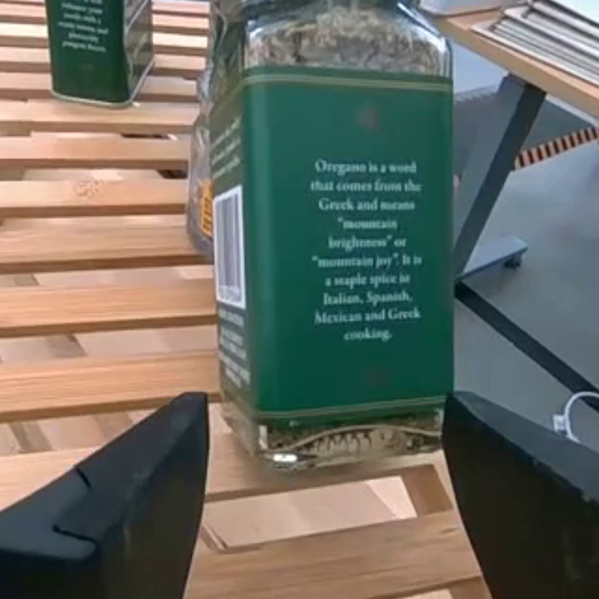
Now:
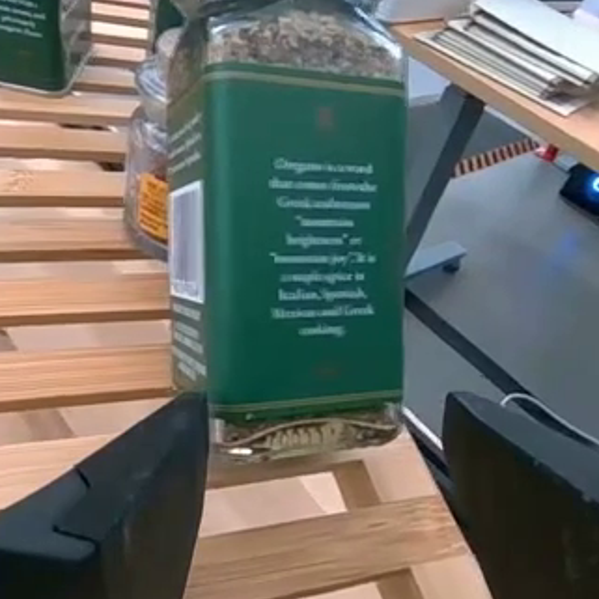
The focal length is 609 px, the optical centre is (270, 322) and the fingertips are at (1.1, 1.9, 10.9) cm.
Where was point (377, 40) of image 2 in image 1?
[421, 34]
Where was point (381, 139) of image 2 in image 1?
[425, 136]
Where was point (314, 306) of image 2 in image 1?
[358, 310]
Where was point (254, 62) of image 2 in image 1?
[292, 63]
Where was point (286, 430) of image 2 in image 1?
[333, 436]
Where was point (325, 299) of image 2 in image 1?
[369, 303]
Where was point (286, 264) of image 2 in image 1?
[329, 267]
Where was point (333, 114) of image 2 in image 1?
[374, 113]
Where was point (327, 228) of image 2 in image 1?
[371, 230]
